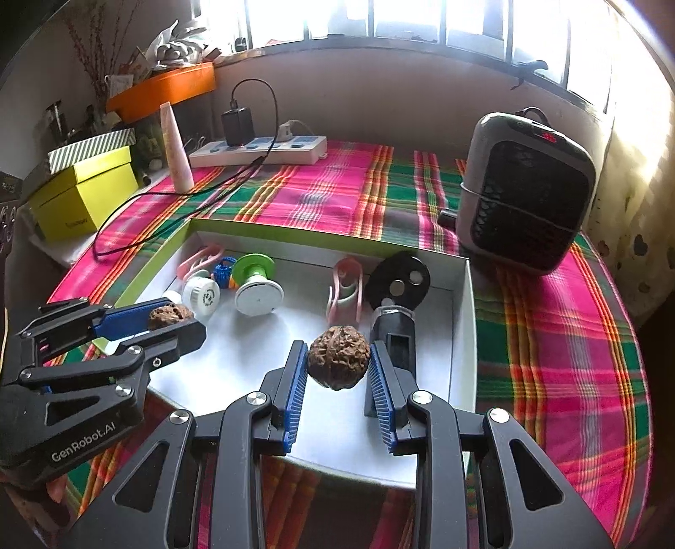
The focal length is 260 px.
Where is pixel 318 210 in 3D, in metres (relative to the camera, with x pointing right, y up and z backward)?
(-0.018, 0.077, -0.270)

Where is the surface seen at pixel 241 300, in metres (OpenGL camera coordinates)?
(-0.061, -0.011, -0.163)

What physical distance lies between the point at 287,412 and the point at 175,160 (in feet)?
1.240

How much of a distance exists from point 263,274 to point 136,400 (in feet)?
0.405

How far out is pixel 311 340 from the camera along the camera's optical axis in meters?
0.167

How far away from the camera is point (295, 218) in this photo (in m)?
0.260

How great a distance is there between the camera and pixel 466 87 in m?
0.341

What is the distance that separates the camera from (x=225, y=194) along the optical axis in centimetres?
31.1

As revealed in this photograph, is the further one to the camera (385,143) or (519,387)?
(385,143)

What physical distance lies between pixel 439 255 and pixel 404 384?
0.366 feet

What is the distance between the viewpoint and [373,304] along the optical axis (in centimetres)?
17.3

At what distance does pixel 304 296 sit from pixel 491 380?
5.78 inches

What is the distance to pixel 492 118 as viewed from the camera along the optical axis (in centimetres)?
14.2

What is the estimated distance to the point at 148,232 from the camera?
26.8 cm

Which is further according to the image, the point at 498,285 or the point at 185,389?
the point at 498,285

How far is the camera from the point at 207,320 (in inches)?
7.02

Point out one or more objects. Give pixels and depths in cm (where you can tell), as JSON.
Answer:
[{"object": "yellow box", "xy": [82, 194]}, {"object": "black block", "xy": [395, 334], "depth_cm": 14.2}]

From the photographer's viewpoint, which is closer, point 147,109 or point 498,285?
point 498,285
